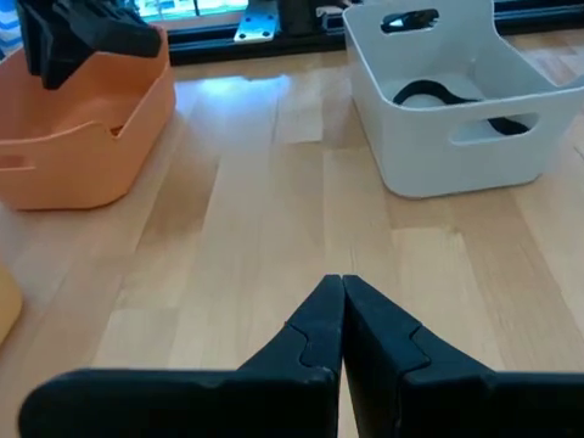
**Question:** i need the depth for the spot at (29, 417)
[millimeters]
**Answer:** About 36 mm

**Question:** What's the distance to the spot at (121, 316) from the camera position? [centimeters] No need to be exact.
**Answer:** About 25 cm

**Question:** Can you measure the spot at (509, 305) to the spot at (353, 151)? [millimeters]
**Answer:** About 176 mm

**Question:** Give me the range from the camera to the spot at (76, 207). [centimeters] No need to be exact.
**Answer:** About 33 cm

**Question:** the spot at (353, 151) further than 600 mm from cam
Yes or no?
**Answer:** No

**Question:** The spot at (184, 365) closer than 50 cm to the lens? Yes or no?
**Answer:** Yes

